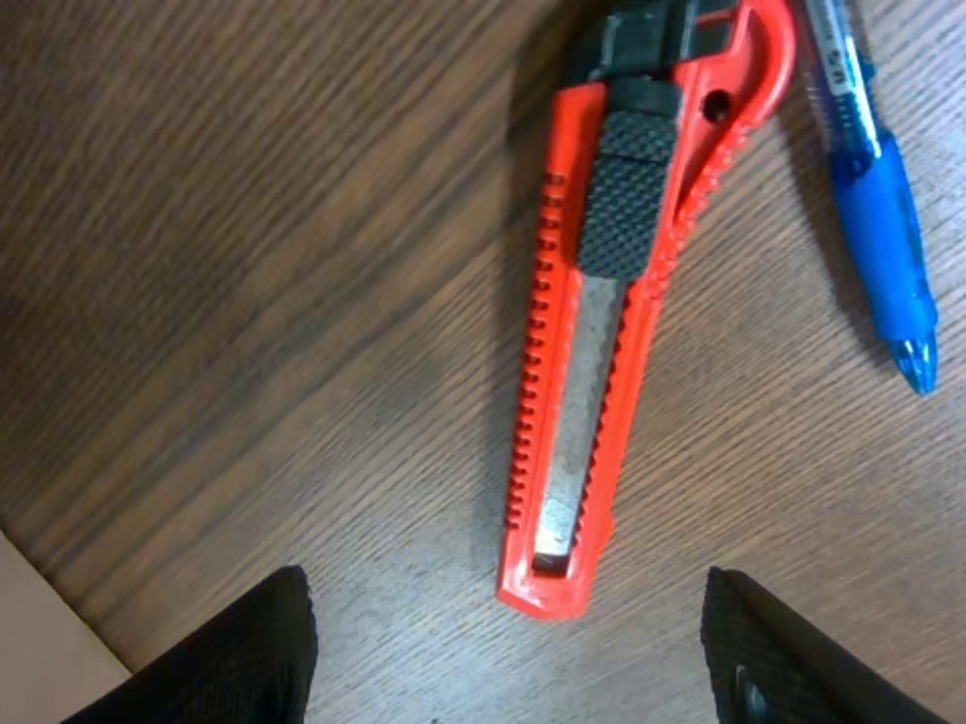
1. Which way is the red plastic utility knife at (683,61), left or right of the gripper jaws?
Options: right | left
right
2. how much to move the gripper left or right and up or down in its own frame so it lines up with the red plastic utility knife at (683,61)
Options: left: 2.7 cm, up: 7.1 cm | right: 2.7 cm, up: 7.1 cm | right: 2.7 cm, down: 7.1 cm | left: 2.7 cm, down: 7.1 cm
right: 2.7 cm, up: 7.1 cm
